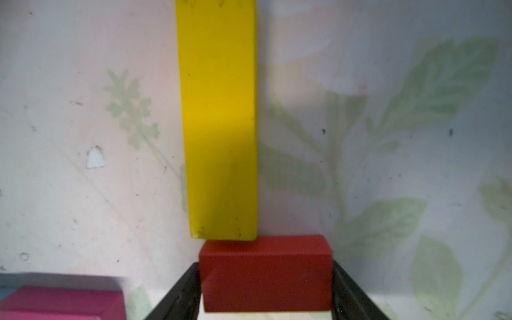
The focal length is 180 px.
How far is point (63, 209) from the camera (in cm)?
9.7
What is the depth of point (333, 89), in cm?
8.1
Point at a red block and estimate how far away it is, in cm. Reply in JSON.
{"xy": [266, 280], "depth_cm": 7.8}
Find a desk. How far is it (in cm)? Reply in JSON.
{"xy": [82, 83], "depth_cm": 8.6}
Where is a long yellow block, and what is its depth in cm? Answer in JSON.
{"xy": [218, 119], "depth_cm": 7.2}
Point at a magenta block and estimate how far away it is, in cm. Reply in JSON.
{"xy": [61, 301], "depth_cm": 9.8}
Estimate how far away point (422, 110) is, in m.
0.08
